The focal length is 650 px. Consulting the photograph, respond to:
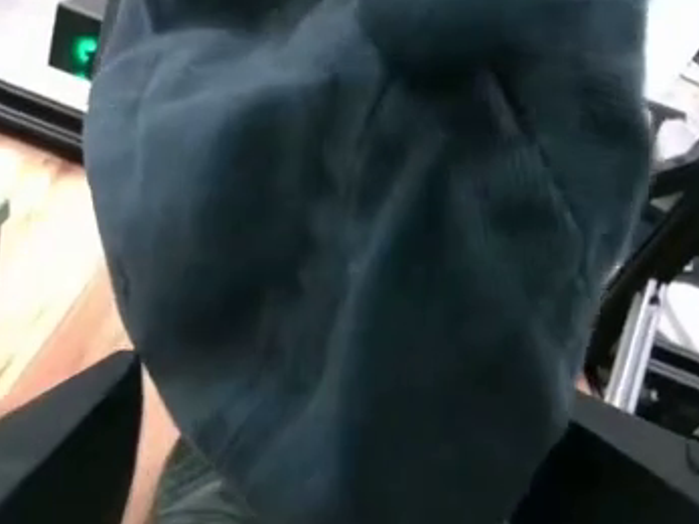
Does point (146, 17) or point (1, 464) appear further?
point (146, 17)

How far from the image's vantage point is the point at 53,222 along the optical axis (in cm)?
54.4

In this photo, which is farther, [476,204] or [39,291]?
[39,291]

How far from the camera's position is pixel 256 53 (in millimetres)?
78

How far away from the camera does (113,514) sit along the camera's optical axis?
86mm

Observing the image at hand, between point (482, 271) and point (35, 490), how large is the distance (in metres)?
0.05

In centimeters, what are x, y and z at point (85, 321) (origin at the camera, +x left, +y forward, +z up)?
(20.8, 49.1, -4.7)

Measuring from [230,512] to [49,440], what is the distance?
0.35 meters

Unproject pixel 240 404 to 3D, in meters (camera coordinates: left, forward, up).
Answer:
(0.014, 0.084, -0.019)

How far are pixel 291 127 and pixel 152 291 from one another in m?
0.03

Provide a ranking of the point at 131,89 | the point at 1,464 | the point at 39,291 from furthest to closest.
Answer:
the point at 39,291 → the point at 131,89 → the point at 1,464

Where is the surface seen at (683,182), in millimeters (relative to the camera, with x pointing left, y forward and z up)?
(-336, 721, 80)

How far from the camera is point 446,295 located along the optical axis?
0.07 metres

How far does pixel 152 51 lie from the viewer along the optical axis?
8.5 centimetres

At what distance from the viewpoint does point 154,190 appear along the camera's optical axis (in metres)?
0.08

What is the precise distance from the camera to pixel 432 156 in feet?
0.23

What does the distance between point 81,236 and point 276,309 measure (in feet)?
1.74

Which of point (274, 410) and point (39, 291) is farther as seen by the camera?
point (39, 291)

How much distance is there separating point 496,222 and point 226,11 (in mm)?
42

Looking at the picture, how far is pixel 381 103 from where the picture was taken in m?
0.07

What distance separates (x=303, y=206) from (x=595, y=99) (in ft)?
0.10

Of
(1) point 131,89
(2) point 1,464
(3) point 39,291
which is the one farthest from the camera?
(3) point 39,291

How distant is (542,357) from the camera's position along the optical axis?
74 millimetres
